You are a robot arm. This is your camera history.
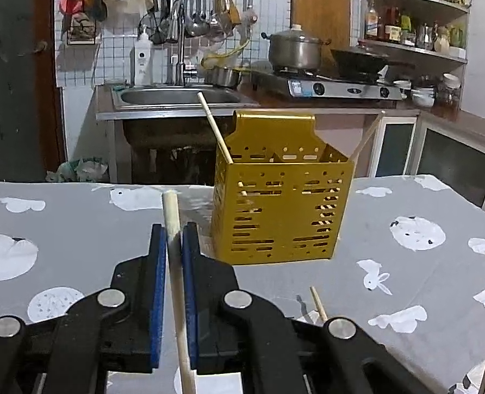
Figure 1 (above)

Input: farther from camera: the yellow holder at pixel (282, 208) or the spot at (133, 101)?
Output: The spot at (133, 101).
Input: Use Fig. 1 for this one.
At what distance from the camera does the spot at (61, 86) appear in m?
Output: ~1.336 m.
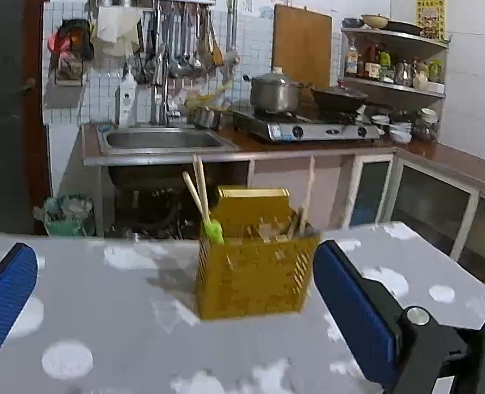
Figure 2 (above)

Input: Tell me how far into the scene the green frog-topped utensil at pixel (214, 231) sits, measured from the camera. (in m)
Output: ~0.412 m.
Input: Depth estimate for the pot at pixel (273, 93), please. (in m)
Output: ~1.439 m.
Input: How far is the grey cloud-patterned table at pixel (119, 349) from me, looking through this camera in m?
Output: ~0.362 m.
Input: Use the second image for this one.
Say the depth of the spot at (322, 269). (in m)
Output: ~0.109 m.
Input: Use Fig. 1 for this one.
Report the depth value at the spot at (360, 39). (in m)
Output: ~1.858 m.
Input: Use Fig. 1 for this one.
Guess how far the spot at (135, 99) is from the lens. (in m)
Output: ~1.209 m.
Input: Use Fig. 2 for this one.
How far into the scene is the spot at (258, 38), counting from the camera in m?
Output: ~1.691 m.
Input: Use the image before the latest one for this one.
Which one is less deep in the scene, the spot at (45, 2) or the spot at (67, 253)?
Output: The spot at (67, 253).
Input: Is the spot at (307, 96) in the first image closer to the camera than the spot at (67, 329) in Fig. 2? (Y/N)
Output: N.
